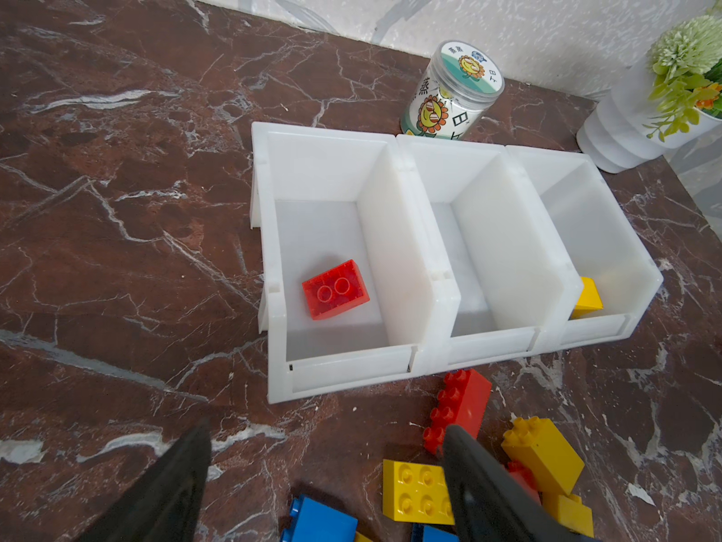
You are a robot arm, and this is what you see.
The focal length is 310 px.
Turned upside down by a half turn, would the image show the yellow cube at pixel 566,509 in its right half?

no

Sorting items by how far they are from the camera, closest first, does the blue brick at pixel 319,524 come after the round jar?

no

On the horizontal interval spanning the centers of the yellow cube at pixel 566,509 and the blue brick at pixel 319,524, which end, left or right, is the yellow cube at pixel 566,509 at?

right

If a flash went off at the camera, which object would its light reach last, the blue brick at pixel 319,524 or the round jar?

the round jar

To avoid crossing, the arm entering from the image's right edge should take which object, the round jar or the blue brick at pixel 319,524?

the round jar

